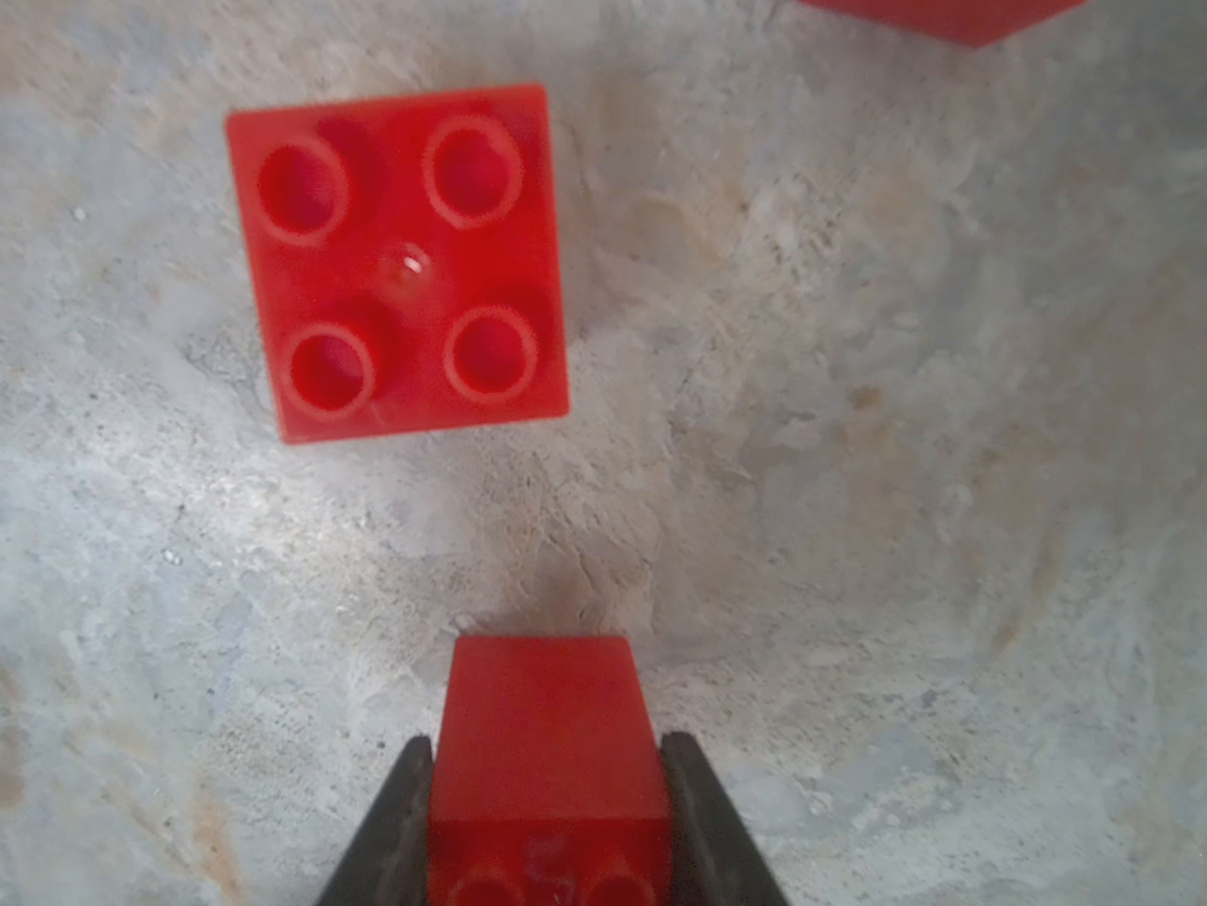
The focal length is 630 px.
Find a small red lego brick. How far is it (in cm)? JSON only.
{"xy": [547, 840], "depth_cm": 7.6}
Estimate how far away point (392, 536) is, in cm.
11.2
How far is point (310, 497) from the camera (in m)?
0.109
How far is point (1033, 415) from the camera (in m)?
0.113
